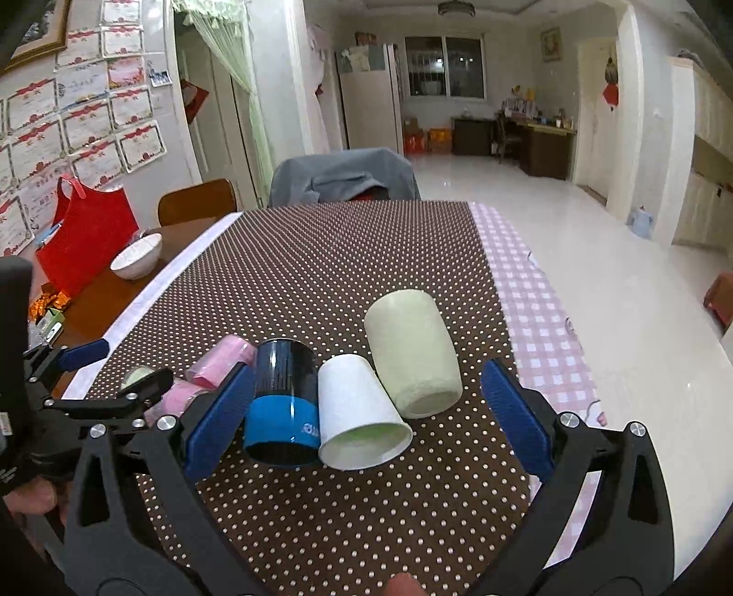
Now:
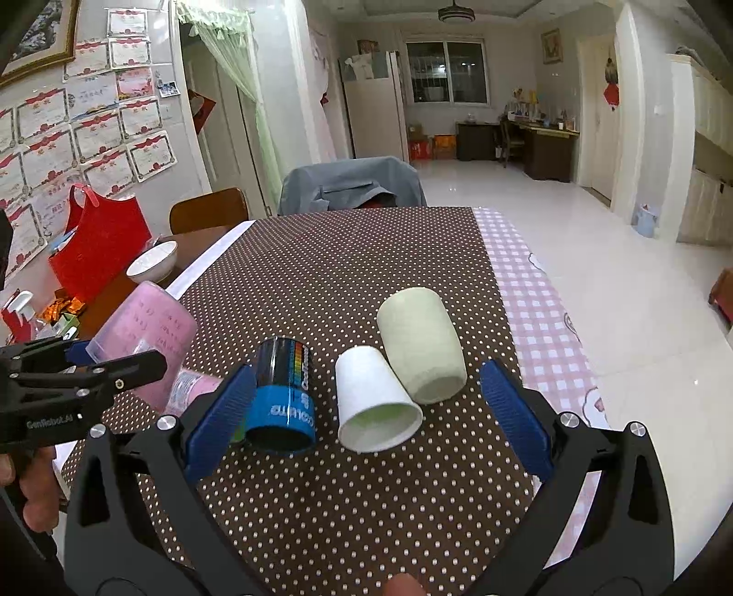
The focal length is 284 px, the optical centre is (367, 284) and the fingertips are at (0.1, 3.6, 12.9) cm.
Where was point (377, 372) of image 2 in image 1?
[364, 385]
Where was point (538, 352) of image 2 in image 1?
[538, 361]
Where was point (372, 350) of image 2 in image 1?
[358, 360]
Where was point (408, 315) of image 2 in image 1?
[399, 320]
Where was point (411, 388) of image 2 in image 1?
[401, 400]
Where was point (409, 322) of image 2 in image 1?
[400, 327]
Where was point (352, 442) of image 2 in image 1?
[336, 461]
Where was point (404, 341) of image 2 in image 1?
[394, 349]
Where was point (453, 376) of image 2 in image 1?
[446, 391]
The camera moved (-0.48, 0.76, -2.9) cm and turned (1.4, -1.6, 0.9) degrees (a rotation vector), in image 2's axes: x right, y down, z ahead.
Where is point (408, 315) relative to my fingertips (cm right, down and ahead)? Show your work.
In image 1: (399, 320)
Lens distortion: small
With the camera's turn undone = (399, 320) rotated by (-1.4, 1.6, -0.9) degrees = (408, 327)
Disparity in y = 327 - 315 = 12 px
Pixels from centre = 327 - 284 = 43 px
Depth = (focal length × move down - pixels from centre × move ahead) / disparity = (284 × 0.76 - 43 × (-2.9)) / 12 = (215.84 - (-124.7)) / 12 = 340.54 / 12 = 28.4 cm
Right of the camera = (x - centre x) × depth / focal length = (408 - 367) × 28.4 / 284 = 4.1 cm
Down from the camera = (y - centre y) × depth / focal length = (315 - 284) × 28.4 / 284 = 3.1 cm
Offset = (right, down, depth) - fingertips = (4.1, 3.1, 28.4) - (0.1, 3.6, 12.9) = (4.0, -0.5, 15.5) cm
If I closed now, would that point be between the fingertips? no
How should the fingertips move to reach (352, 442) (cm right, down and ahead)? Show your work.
In image 1: (336, 461)
Lens distortion: too large to triangulate
Depth ≈ 22.6 cm
Right of the camera ≈ -1.4 cm
Down from the camera ≈ 14.2 cm
Offset = (right, down, depth) - fingertips = (-1.4, 14.2, 22.6) - (0.1, 3.6, 12.9) = (-1.5, 10.6, 9.7) cm
If I closed now, would that point be between the fingertips? no
